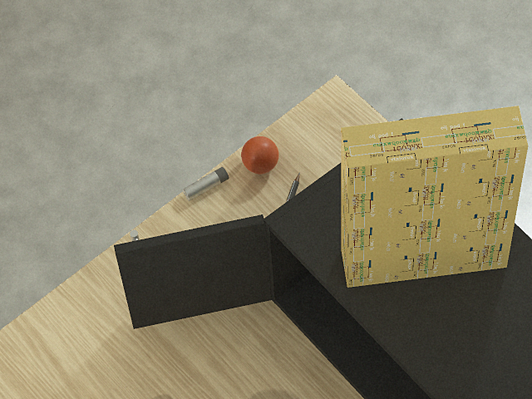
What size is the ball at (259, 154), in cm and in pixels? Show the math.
Actual size ≈ 5.4 cm
Edge pixels: (259, 136), (259, 173)
Size in the image = 173 - 136 = 37 px
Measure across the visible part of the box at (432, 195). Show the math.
Actual size ≈ 21.9 cm
Edge pixels: (341, 207), (521, 185)
Size in the image = sqrt((521 - 341)^2 + (207 - 185)^2) = 181 px
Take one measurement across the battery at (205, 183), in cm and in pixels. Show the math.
Actual size ≈ 7.3 cm
Edge pixels: (184, 195), (226, 172)
Size in the image = sqrt((226 - 184)^2 + (195 - 172)^2) = 48 px
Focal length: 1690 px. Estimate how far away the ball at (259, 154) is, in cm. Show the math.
Depth = focal length * actual size / size in the image = 1690 * 5.4 / 37 = 246.6 cm
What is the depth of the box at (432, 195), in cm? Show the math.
Depth = focal length * actual size / size in the image = 1690 * 21.9 / 181 = 204.5 cm
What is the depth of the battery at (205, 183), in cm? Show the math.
Depth = focal length * actual size / size in the image = 1690 * 7.3 / 48 = 257.0 cm
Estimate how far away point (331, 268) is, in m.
2.20
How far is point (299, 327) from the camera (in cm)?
240.4
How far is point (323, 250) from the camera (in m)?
2.21
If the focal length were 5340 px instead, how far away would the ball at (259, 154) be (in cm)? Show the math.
Depth = focal length * actual size / size in the image = 5340 * 5.4 / 37 = 779.4 cm
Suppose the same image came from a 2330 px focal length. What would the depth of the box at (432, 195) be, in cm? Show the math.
Depth = focal length * actual size / size in the image = 2330 * 21.9 / 181 = 281.9 cm
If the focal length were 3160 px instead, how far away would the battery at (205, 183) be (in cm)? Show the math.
Depth = focal length * actual size / size in the image = 3160 * 7.3 / 48 = 480.6 cm
